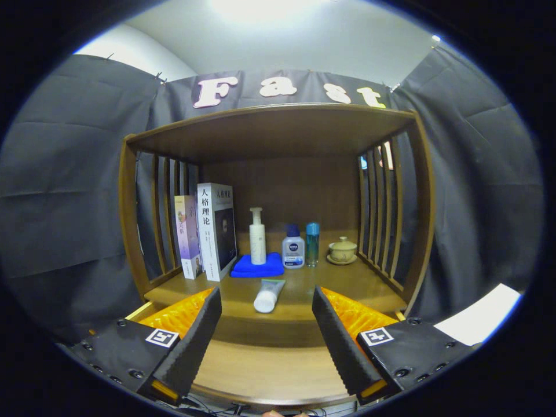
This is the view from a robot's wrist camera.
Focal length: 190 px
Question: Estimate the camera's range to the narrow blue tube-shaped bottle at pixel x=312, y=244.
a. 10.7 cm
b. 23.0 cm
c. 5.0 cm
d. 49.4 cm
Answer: d

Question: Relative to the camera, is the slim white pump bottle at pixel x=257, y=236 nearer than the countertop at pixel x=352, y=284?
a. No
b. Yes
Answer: a

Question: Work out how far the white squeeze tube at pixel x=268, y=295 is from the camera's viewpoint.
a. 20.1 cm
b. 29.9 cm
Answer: b

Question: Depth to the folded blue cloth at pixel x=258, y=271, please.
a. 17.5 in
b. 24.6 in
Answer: a

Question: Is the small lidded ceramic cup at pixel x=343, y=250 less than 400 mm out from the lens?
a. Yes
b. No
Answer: b

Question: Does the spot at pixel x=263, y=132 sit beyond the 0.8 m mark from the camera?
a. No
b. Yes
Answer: a

